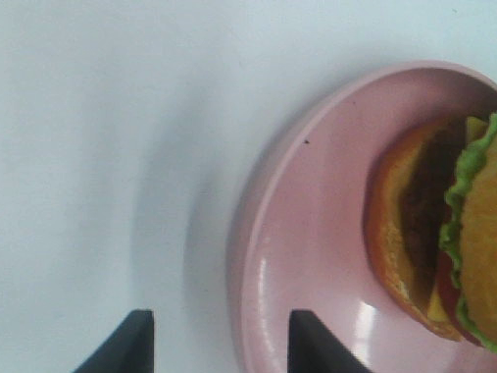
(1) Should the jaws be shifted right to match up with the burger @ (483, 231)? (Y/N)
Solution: Y
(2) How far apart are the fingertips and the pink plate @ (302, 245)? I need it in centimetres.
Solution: I'd put it at 11.5 centimetres.
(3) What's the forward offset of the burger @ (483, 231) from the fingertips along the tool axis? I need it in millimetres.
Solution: Still 63 millimetres.
